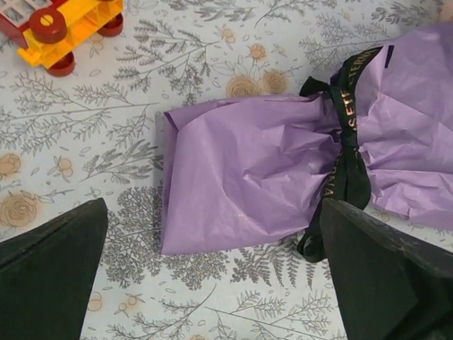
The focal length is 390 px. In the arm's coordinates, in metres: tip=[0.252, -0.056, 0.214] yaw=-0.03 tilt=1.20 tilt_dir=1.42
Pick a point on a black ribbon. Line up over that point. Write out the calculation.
Black ribbon: pixel (346, 187)
Where the gripper would land: (144, 250)
Offset right in the image ≈ 0.168 m
Offset up in the image ≈ 0.055 m
Image right, in the arm's axes = (cos(yaw), sin(yaw)) = (cos(-0.03), sin(-0.03)) = (1.000, -0.030)
Image up, in the arm's axes = (-sin(yaw), cos(yaw)) = (0.030, 1.000)
Move = offset right * image right + offset up * image up = 0.168 * (1.000, -0.030) + 0.055 * (0.030, 1.000) = (0.170, 0.050) m
New position = tip + move = (0.252, -0.056) + (0.170, 0.050) = (0.422, -0.006) m
Length of the move = sqrt(0.170^2 + 0.050^2) = 0.177 m
Already lined up (within 0.02 m)? 0.177 >= 0.02, so no
